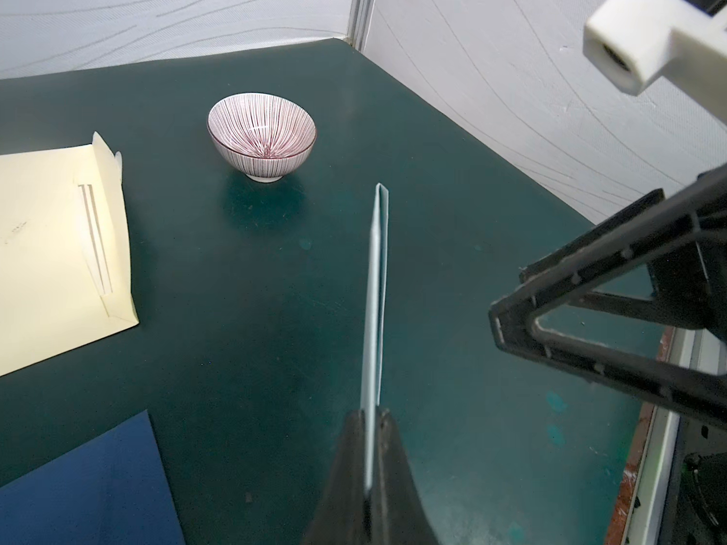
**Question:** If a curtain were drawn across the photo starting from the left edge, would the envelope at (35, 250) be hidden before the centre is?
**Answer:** Yes

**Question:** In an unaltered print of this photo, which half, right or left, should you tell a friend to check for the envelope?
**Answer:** Left

